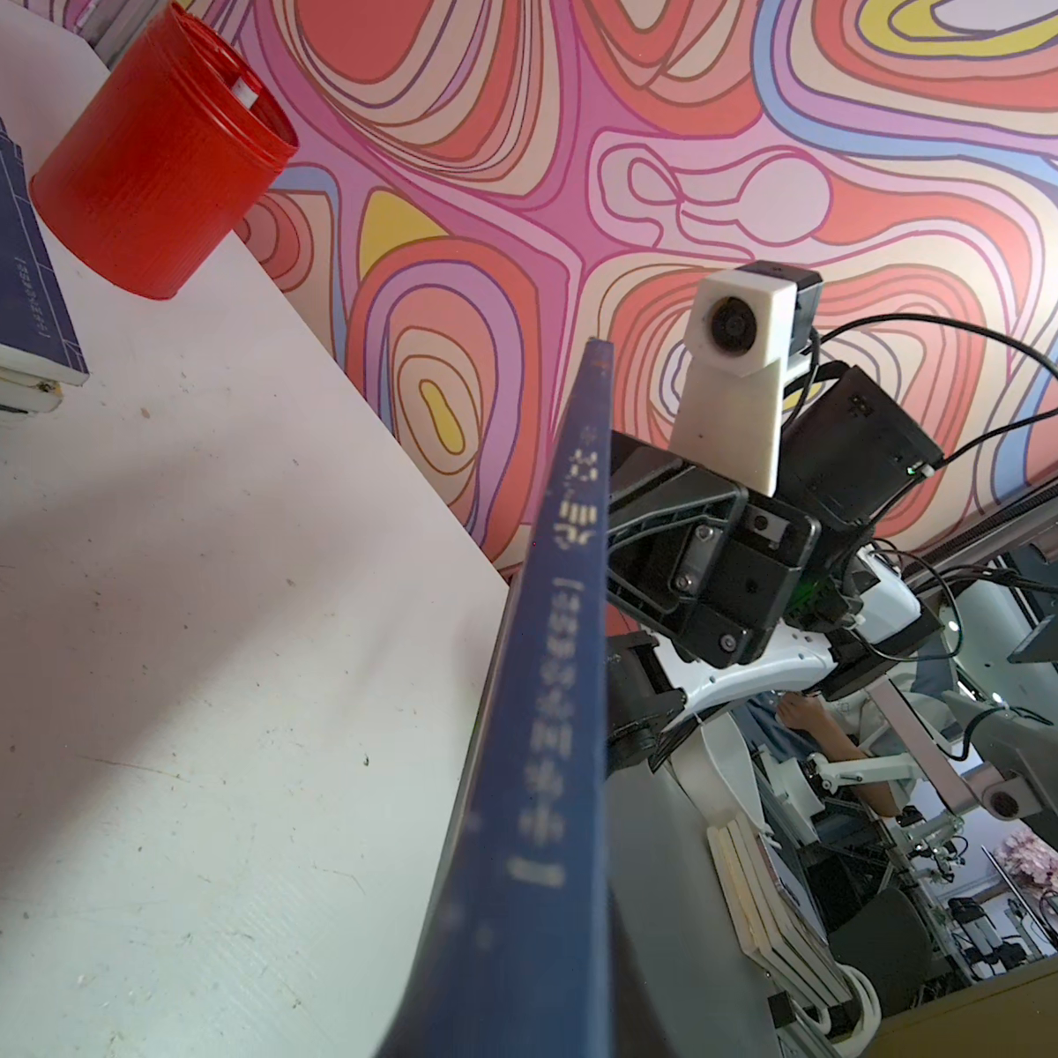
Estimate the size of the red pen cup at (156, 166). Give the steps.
Actual size ≈ 18.1 cm
Opposite edges: (80, 258), (244, 63)
Apparent size = √((244 − 80)² + (258 − 63)²) = 255 px
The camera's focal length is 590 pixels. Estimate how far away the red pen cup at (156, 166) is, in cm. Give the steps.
Distance = focal length × actual size / apparent size = 590 × 18.1 / 255 = 41.9 cm
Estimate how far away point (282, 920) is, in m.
0.272
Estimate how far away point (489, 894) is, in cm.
5.6
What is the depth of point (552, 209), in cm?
65.2
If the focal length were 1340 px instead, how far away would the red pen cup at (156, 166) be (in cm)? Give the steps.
Distance = focal length × actual size / apparent size = 1340 × 18.1 / 255 = 95.1 cm
